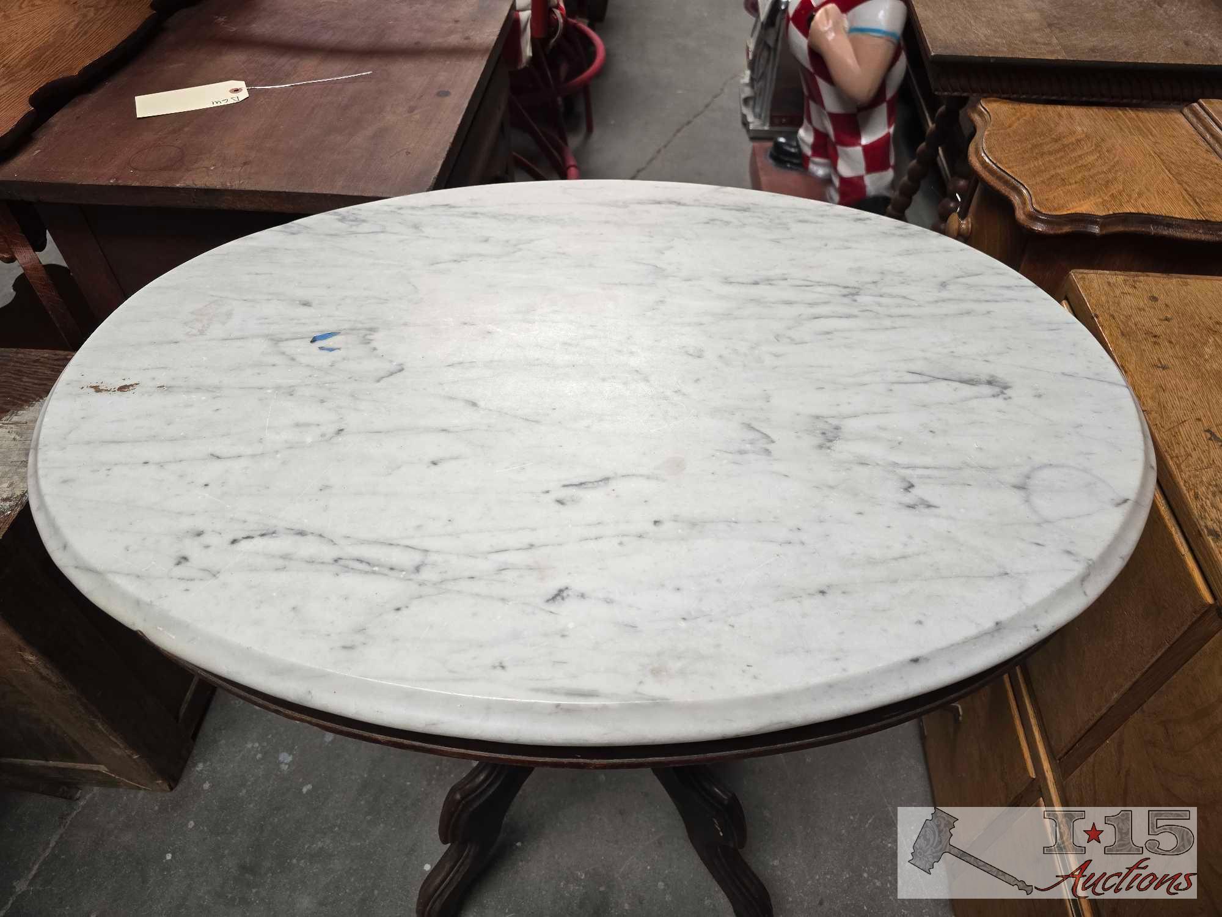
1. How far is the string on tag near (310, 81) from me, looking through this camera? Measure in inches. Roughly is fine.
43 inches.
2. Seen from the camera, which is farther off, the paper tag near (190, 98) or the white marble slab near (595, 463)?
The paper tag.
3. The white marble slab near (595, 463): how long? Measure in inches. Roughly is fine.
27 inches.
